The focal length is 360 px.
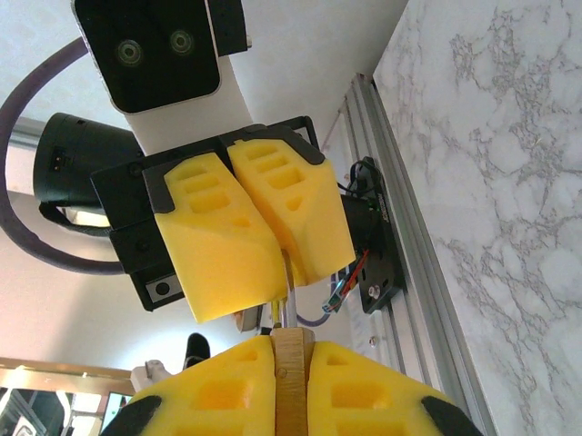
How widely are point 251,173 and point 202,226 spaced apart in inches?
1.15

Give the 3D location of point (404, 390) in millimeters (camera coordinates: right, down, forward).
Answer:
(21, 32, 67)

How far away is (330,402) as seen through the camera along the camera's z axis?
0.203 feet

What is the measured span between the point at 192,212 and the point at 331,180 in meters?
0.04

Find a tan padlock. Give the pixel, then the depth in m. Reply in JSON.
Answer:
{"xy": [291, 391], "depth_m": 0.076}

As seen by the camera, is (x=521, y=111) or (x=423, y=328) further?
(x=423, y=328)

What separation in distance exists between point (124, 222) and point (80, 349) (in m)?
3.37

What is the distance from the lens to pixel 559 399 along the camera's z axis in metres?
0.18

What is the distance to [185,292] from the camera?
0.09m

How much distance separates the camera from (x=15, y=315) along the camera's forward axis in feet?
9.41

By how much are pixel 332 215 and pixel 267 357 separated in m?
0.04

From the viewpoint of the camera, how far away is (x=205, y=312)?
92 mm

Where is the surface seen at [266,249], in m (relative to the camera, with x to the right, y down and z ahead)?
(-0.005, 0.006, 0.081)

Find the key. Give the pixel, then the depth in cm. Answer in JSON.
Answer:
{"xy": [288, 313], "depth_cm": 8.7}

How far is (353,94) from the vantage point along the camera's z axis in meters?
0.60

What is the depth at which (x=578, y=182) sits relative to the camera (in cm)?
19.0

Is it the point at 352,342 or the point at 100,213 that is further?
the point at 352,342

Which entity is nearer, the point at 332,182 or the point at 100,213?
the point at 332,182

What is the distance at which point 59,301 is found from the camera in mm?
2957
